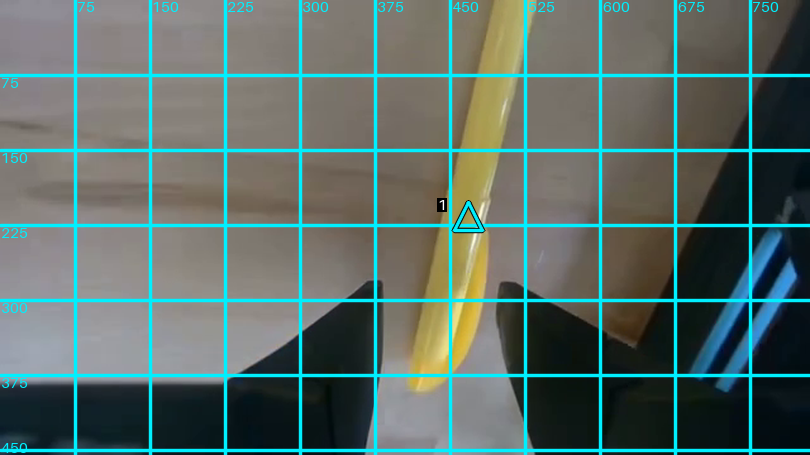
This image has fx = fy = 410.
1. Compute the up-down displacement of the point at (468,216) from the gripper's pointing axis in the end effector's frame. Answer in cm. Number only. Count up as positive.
1.8
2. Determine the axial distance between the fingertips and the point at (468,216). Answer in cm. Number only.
1.2
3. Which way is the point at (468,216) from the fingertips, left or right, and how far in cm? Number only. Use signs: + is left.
-0.7
